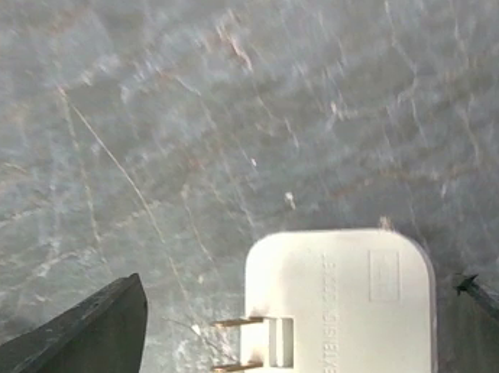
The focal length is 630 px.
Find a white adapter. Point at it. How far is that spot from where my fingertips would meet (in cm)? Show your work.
Where the fingertips would meet: at (295, 289), depth ≈ 15.0 cm
White adapter: at (337, 365), depth ≈ 17.3 cm
Forward = object depth − fingertip depth = 17.3 − 15.0 = 2.3 cm
Right of the fingertips ≈ 1.1 cm
Down from the fingertips ≈ 2.4 cm
Straight-line distance = √(forward² + right² + down²) = √(2.3² + 1.1² + 2.4²) = 3.5 cm
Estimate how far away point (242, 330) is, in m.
0.189
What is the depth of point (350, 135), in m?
0.198
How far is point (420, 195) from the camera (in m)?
0.189
